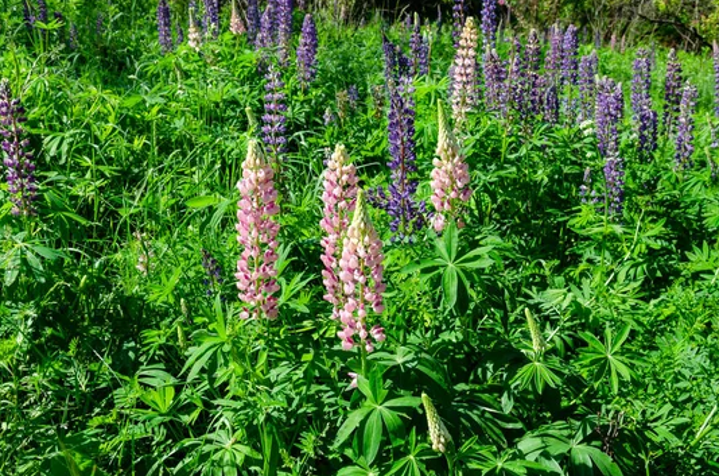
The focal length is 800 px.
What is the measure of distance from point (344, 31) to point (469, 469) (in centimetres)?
619

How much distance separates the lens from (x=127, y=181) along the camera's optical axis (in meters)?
4.13

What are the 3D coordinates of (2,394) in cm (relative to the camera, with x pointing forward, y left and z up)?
(278, 125, -55)

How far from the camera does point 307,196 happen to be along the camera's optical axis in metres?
3.79

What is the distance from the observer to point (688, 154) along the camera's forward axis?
174 inches

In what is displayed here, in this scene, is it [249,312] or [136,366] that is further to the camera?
[136,366]

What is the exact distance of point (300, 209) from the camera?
334 centimetres

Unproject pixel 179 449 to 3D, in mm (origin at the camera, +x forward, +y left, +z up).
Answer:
(2652, 600, -706)

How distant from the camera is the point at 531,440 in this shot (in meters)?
2.14

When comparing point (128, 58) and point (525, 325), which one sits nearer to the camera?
point (525, 325)

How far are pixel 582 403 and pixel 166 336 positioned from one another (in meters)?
1.45

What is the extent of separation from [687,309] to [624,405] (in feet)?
2.73

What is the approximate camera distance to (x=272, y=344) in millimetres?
2391

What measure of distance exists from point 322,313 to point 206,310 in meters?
0.39

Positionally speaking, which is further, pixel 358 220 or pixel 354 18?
pixel 354 18

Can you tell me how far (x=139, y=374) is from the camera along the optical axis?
8.65ft

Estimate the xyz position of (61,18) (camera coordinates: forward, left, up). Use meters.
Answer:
(6.16, 2.30, 1.70)

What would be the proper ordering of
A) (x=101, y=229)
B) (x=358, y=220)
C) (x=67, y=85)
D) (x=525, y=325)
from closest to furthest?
(x=358, y=220)
(x=525, y=325)
(x=101, y=229)
(x=67, y=85)

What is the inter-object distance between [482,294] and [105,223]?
210 centimetres

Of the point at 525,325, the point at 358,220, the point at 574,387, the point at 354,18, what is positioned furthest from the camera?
the point at 354,18

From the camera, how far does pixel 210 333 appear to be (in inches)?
95.5

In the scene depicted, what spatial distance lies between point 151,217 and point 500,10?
10300mm

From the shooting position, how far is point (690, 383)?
8.65 feet
